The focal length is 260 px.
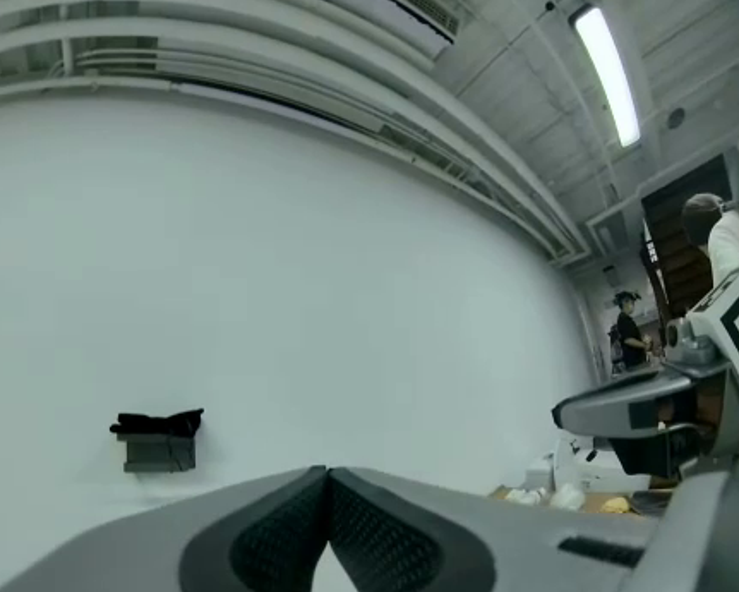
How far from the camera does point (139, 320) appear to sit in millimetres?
536

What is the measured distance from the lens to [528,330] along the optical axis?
6.200 ft

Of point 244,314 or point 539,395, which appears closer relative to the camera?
point 244,314

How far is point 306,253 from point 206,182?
47.9 cm

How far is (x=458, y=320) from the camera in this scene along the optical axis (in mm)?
1345

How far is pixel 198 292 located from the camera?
2.191ft

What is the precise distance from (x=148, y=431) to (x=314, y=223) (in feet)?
3.06

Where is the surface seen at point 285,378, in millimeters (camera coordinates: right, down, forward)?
(-245, 240, 703)

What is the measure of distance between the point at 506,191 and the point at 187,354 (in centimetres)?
263.4

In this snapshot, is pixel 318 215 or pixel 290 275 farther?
pixel 318 215

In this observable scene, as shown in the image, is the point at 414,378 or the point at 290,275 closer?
the point at 290,275

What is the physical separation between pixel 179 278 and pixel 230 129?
86.2 centimetres

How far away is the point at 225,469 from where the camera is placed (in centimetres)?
49.3

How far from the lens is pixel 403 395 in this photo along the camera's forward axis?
923mm

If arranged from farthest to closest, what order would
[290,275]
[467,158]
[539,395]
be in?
[467,158]
[539,395]
[290,275]

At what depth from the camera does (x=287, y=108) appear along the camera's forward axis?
1.19 meters

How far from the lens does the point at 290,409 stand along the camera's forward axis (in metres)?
0.67

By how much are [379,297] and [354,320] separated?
181 millimetres

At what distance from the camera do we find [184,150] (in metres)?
0.86

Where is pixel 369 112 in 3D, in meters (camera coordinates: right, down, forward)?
(0.030, -1.098, 1.441)

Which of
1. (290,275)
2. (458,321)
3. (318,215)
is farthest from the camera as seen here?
(458,321)

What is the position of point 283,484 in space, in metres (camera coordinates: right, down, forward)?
(-0.031, 0.072, 0.079)

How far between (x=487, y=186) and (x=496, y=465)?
211.5 centimetres
